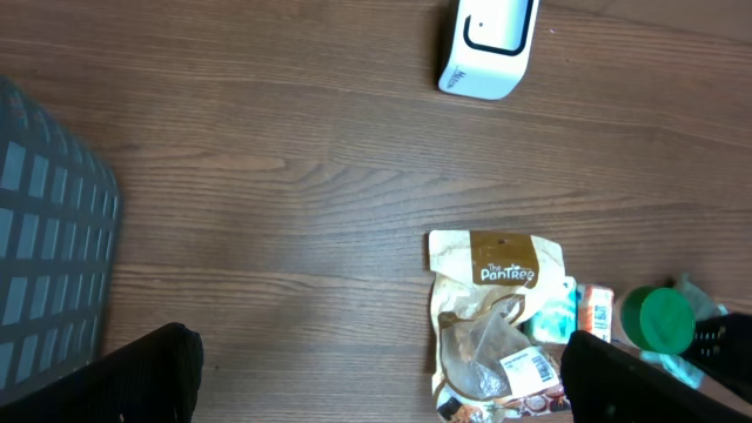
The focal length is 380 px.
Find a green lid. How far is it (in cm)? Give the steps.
Pixel: (656, 310)
Edges: (621, 316), (695, 323)
Apparent span = sqrt((695 - 621)**2 + (323 - 316)**2) = 74 px
True span ~ 7.4 cm
Distance from the camera = focal length * true span / apparent span = 380 * 7.4 / 74 = 38.0 cm
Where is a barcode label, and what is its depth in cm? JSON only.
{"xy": [525, 364], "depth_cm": 37.2}
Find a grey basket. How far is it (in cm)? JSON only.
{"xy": [61, 200], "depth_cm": 25.5}
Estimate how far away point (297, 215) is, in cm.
41.4
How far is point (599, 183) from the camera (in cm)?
48.9
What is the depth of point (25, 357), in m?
0.232
